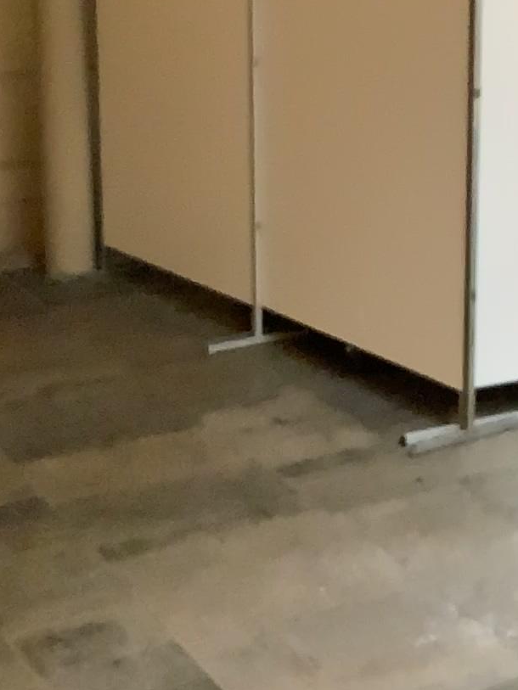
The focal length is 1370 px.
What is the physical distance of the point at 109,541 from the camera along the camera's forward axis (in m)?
3.49

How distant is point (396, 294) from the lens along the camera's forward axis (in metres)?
4.28

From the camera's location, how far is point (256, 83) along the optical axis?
4.81 metres

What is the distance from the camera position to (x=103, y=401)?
176 inches

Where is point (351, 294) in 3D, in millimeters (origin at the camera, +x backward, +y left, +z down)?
(-4516, -307, -170)

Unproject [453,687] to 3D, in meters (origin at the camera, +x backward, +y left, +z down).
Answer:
(-2.81, -0.39, 0.69)

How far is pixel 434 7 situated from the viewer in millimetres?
3886

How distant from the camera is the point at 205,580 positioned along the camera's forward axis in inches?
129

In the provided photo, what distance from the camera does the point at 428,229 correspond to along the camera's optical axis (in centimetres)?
409

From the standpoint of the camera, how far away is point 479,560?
3.34 m

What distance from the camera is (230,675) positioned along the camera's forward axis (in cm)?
287
